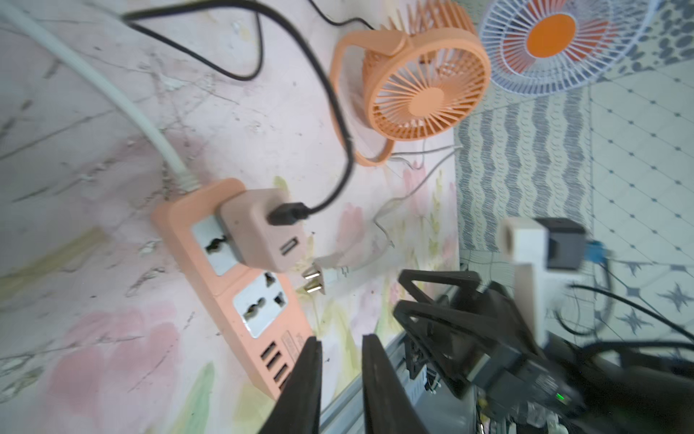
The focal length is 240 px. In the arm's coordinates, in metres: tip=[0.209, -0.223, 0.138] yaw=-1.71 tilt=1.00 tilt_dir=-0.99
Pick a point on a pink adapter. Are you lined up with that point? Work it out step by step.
Pink adapter: at (255, 233)
Spot straight below the gripper: (233, 309)
Offset right in the picture ~ -0.010 m (measured parallel to the ground, though from here the point appears right of the landing spot)
Offset up in the picture ~ 0.043 m
Picture right, in the arm's axes = (cos(yaw), sin(yaw)) = (cos(-1.71), sin(-1.71)) = (-0.139, -0.990)
Picture up, in the arm's axes = (-sin(yaw), cos(yaw)) = (0.990, -0.139)
Move = offset right * picture right + offset up * picture up = -0.010 * (-0.139, -0.990) + 0.043 * (0.990, -0.139) = (0.044, 0.004) m
Target = tip + move = (0.209, -0.223) + (0.044, 0.004) = (0.253, -0.219) m
Length of the move = sqrt(0.044**2 + 0.004**2) = 0.044 m
Lined up (within 0.02 m)? 0.044 >= 0.02, so no
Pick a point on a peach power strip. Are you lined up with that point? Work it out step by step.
Peach power strip: at (261, 310)
Spot straight below the gripper: (233, 309)
Offset right in the picture ~ 0.020 m
Offset up in the picture ~ -0.005 m
Picture right, in the arm's axes = (cos(yaw), sin(yaw)) = (cos(-1.71), sin(-1.71)) = (-0.139, -0.990)
Picture up, in the arm's axes = (-sin(yaw), cos(yaw)) = (0.990, -0.139)
Move = offset right * picture right + offset up * picture up = 0.020 * (-0.139, -0.990) + (-0.005) * (0.990, -0.139) = (-0.008, -0.019) m
Target = tip + move = (0.209, -0.223) + (-0.008, -0.019) = (0.201, -0.242) m
Length of the move = sqrt((-0.008)**2 + (-0.019)**2) = 0.021 m
Lined up (within 0.02 m)? 0.021 >= 0.02, so no
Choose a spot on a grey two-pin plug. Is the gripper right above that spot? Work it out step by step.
Grey two-pin plug: at (319, 280)
Spot straight below the gripper: (233, 309)
Offset right in the picture ~ 0.101 m
Offset up in the picture ~ 0.003 m
Picture right, in the arm's axes = (cos(yaw), sin(yaw)) = (cos(-1.71), sin(-1.71)) = (-0.139, -0.990)
Picture up, in the arm's axes = (-sin(yaw), cos(yaw)) = (0.990, -0.139)
Move = offset right * picture right + offset up * picture up = 0.101 * (-0.139, -0.990) + 0.003 * (0.990, -0.139) = (-0.011, -0.100) m
Target = tip + move = (0.209, -0.223) + (-0.011, -0.100) = (0.198, -0.323) m
Length of the move = sqrt((-0.011)**2 + (-0.100)**2) = 0.101 m
Lined up (within 0.02 m)? 0.101 >= 0.02, so no
